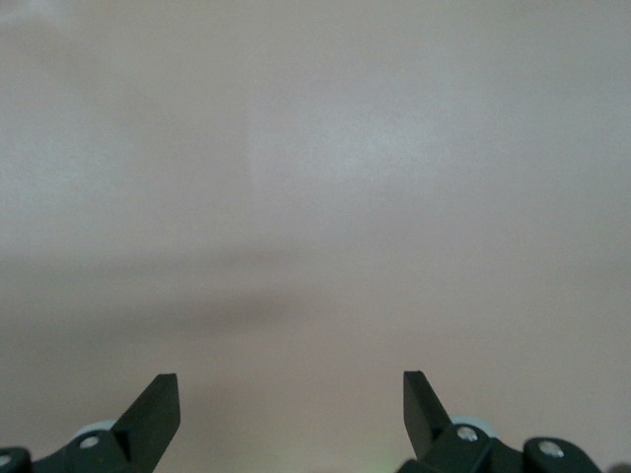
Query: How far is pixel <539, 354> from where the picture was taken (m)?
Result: Its depth is about 0.685 m.
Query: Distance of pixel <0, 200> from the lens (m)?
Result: About 0.627 m from the camera.
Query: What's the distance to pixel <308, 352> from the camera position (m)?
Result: It's 0.676 m away.
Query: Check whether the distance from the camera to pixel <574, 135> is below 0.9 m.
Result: yes
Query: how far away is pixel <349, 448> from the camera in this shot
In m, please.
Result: About 0.703 m.
